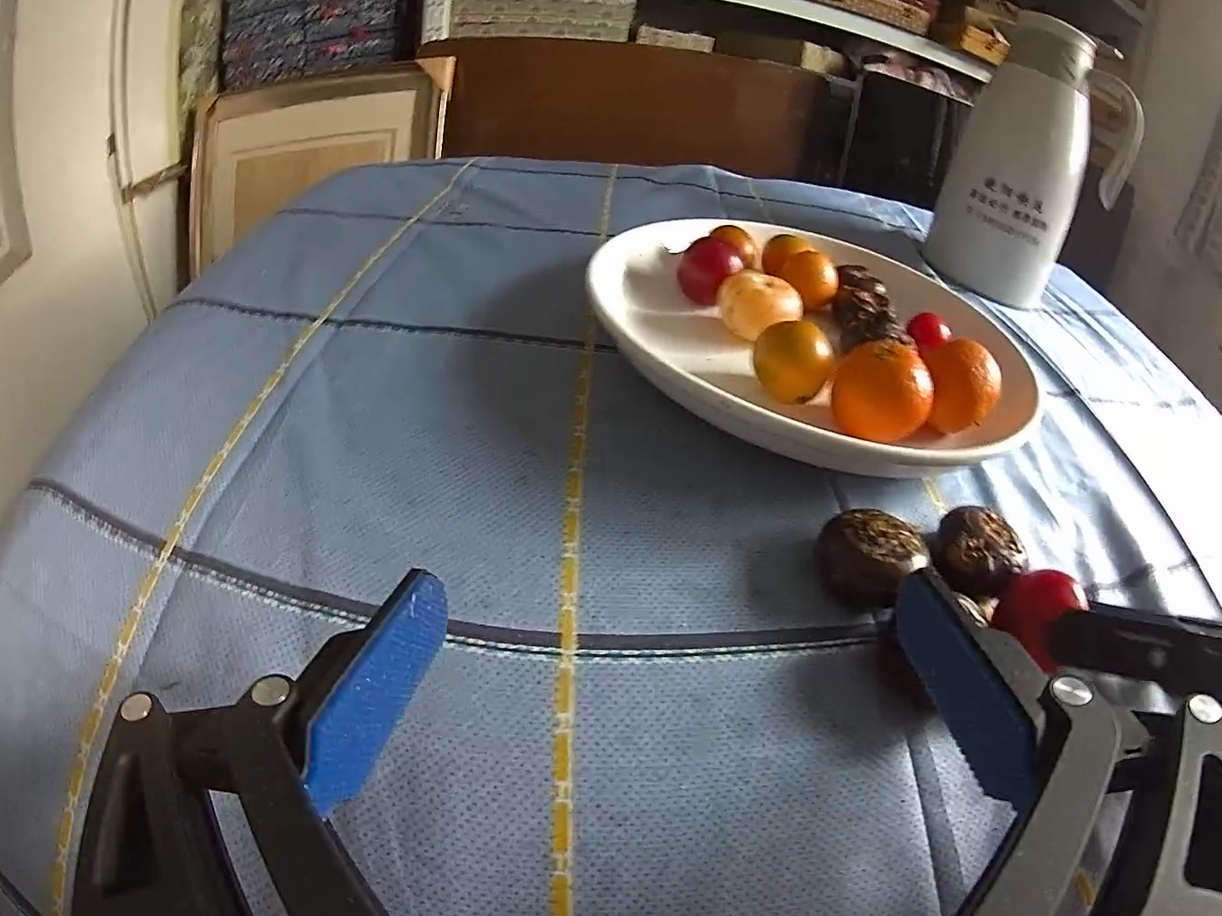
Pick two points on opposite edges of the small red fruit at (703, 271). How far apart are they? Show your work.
Physical size ≈ 3.9 cm
Endpoints: (685, 294), (728, 242)
Size in the image = √((728 - 685)² + (294 - 242)²) = 67 px
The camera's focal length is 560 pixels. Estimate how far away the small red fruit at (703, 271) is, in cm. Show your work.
Depth = focal length × physical size / size in the image = 560 × 3.9 / 67 = 32.6 cm
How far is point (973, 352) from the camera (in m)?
0.227
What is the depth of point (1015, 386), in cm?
26.4
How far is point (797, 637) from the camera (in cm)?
16.7
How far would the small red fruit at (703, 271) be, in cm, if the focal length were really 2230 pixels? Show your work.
Depth = focal length × physical size / size in the image = 2230 × 3.9 / 67 = 129.8 cm
